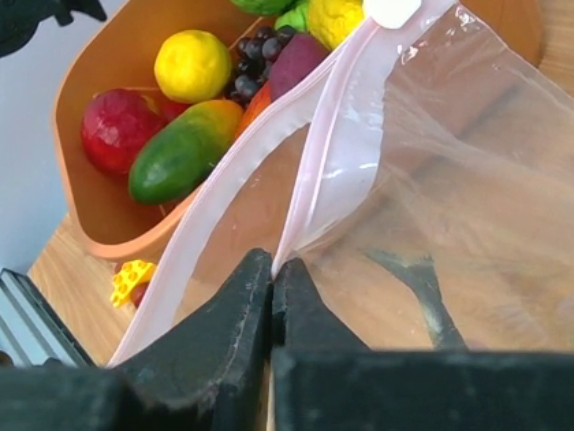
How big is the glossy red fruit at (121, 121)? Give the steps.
Real size ≈ 7.1 cm
Opposite edges: (90, 160), (141, 96)
Apparent size = √((141 - 90)² + (160 - 96)²) = 82 px
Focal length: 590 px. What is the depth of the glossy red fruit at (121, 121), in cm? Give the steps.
Depth = focal length · real size / apparent size = 590 · 7.1 / 82 = 51.1 cm
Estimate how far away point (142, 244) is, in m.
0.367
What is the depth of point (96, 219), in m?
0.432
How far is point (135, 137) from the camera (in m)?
0.492
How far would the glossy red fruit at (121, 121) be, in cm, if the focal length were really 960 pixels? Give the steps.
Depth = focal length · real size / apparent size = 960 · 7.1 / 82 = 83.1 cm
